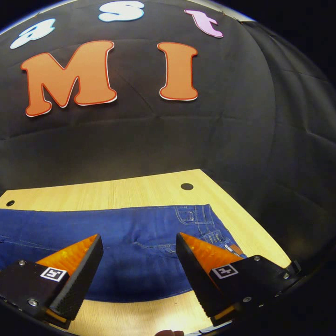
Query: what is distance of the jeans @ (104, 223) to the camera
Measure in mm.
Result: ~371 millimeters.
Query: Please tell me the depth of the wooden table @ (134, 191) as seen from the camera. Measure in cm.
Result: ~52.7 centimeters.
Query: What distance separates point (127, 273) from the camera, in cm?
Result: ~23.6 centimeters.
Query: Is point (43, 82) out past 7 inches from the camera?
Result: Yes.
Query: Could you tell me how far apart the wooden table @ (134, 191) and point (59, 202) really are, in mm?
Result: ~292 millimeters.
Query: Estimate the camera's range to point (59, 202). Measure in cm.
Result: ~42.6 centimeters.
